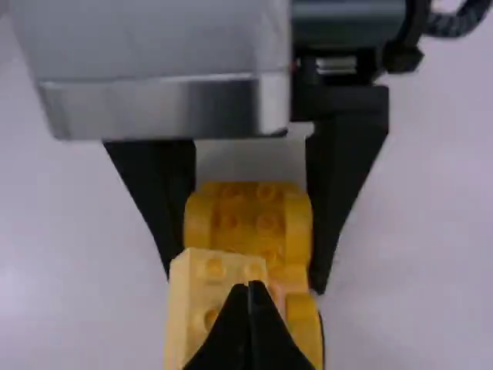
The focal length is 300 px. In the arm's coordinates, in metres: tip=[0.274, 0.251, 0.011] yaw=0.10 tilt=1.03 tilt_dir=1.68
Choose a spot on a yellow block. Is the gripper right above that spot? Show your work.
Yellow block: at (204, 275)
Where the gripper would land: (252, 325)
Offset right in the image ≈ -0.015 m
Offset up in the image ≈ 0.009 m
Image right, in the arm's axes = (cos(yaw), sin(yaw)) = (cos(0.10), sin(0.10)) = (0.995, 0.100)
Image up, in the arm's axes = (-sin(yaw), cos(yaw)) = (-0.100, 0.995)
Move = offset right · image right + offset up · image up = -0.015 · (0.995, 0.100) + 0.009 · (-0.100, 0.995) = (-0.016, 0.007) m
Target = tip + move = (0.274, 0.251) + (-0.016, 0.007) = (0.258, 0.258) m
Length of the move = √((-0.016)² + 0.007²) = 0.017 m
Lined up (within 0.02 m)? 0.017 < 0.02, so yes
